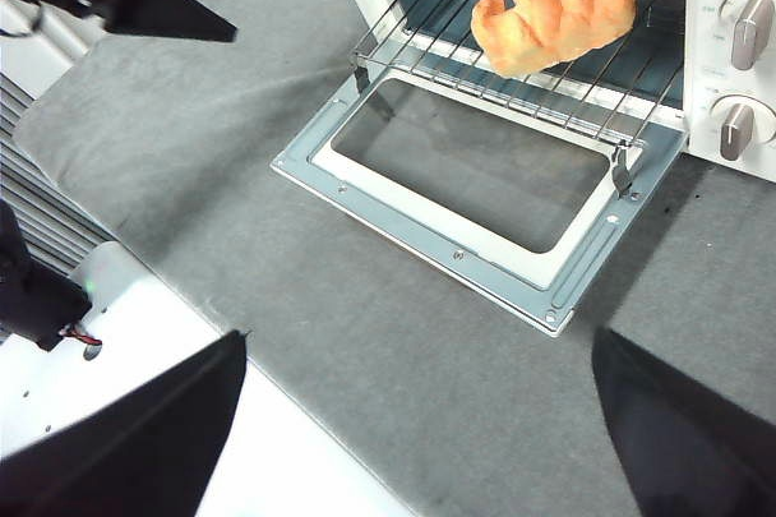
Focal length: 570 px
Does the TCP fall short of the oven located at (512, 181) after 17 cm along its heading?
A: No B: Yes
B

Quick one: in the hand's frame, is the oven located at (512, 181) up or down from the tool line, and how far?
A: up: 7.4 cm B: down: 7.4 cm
B

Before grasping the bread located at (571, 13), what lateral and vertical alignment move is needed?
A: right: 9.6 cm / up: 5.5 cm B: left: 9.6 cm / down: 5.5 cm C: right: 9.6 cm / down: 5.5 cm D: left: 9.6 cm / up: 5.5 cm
A

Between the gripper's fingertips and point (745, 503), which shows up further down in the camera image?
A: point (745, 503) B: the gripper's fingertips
A

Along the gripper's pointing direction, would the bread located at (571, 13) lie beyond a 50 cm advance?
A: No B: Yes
A

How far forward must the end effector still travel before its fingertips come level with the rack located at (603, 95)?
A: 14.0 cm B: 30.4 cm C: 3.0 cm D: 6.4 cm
B

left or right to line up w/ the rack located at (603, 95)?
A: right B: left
A

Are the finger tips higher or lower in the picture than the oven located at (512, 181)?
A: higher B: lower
B

